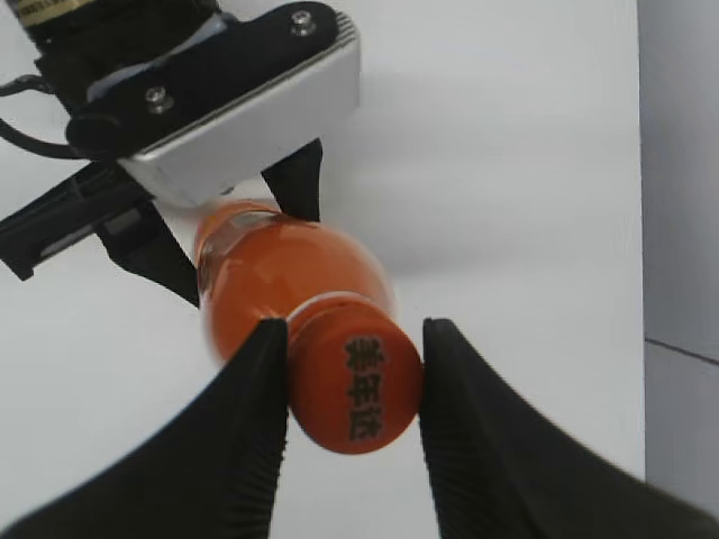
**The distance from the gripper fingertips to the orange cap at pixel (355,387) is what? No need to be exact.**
about 1 cm

